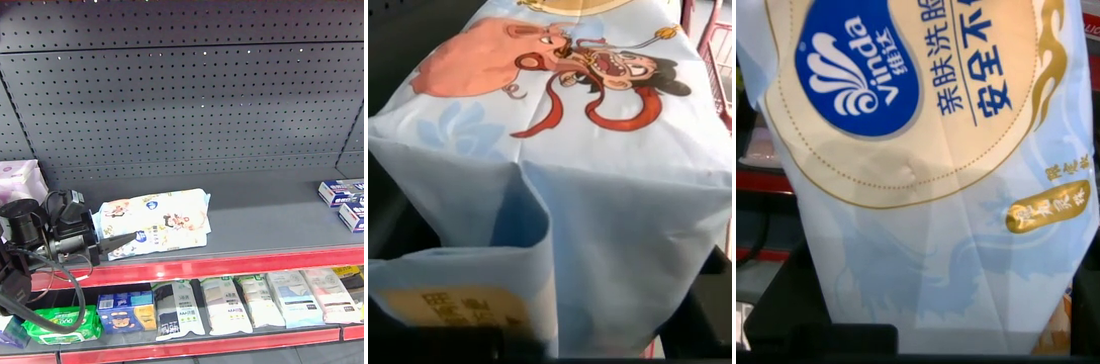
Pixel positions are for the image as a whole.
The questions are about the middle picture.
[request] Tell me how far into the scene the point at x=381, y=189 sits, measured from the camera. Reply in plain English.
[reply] It's about 19 centimeters away.
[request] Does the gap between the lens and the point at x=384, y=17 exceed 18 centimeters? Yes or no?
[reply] Yes
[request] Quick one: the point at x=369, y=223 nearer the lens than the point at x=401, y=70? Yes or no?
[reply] Yes
